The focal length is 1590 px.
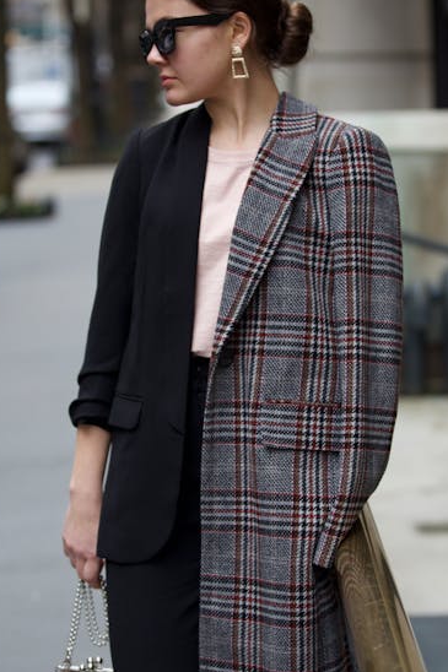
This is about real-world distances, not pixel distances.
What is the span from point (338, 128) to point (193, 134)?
0.26m

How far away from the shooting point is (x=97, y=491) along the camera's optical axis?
280 cm

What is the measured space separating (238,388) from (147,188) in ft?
1.32

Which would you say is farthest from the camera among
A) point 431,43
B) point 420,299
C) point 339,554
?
point 431,43

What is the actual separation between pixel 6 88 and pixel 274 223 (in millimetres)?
19522

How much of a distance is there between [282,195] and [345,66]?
11.6m

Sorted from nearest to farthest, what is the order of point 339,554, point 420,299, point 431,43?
point 339,554, point 420,299, point 431,43

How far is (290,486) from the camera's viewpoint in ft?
8.48

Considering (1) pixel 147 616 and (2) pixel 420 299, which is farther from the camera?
(2) pixel 420 299

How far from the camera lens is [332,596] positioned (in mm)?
2632

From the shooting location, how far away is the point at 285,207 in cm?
259

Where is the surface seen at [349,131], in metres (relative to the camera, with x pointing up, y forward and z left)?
(0.34, 2.66, -0.21)

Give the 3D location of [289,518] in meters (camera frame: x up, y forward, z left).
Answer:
(-0.30, 2.58, -0.11)

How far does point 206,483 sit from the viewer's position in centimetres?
264

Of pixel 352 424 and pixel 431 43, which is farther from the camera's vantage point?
pixel 431 43

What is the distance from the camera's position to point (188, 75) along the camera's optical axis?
2686 mm

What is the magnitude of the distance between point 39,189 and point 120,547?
79.5 ft

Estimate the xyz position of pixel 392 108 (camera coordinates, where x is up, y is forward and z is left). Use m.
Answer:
(2.00, 13.97, -1.48)

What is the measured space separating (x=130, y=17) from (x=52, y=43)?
92.3ft

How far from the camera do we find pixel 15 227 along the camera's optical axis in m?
20.1

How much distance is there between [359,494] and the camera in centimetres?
255

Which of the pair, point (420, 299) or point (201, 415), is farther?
point (420, 299)

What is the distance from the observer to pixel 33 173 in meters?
33.0
